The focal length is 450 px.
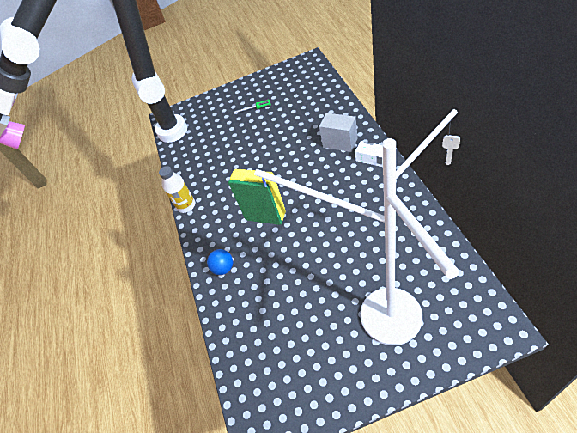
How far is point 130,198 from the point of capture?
231.3 cm

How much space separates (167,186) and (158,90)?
0.955 feet

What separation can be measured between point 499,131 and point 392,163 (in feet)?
2.080

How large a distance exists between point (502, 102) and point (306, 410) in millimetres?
744

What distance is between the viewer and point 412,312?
84.8cm

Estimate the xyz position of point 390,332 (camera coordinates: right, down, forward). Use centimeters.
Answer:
(18.8, 21.6, 83.3)

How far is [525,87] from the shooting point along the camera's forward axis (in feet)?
2.877

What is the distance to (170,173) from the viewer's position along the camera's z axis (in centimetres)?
102.9

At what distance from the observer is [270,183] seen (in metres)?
0.632

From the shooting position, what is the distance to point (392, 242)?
2.101ft

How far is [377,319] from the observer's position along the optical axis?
85.3 cm

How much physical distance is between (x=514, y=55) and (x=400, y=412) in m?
1.146

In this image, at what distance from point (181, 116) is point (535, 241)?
98.7 cm

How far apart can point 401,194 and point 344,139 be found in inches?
7.88

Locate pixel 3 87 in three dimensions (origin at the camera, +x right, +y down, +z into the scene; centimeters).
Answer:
(-62.1, -28.2, 95.5)

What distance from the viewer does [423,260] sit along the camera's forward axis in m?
0.922

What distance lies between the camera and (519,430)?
1.401 metres

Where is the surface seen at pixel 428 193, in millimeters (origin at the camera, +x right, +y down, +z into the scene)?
(317, -51, 1016)
